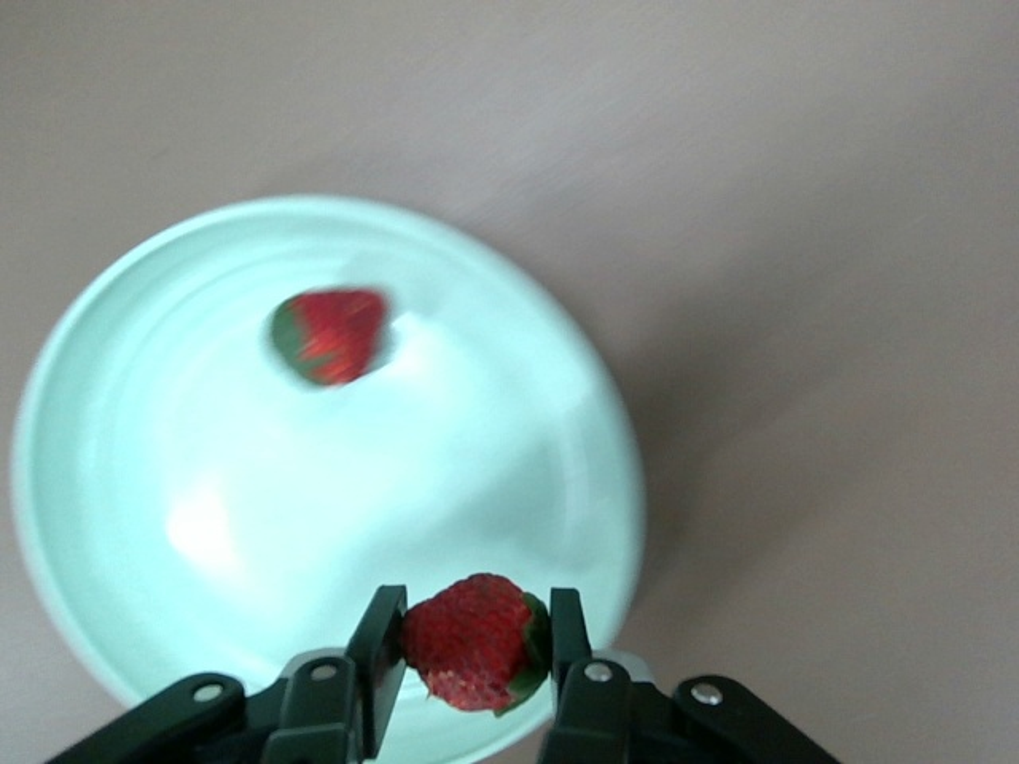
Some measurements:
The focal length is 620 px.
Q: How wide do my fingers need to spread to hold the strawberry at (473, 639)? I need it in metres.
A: About 0.033 metres
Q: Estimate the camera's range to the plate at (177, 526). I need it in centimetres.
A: About 21.6 centimetres
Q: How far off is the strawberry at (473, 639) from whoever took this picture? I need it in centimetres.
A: About 13.9 centimetres
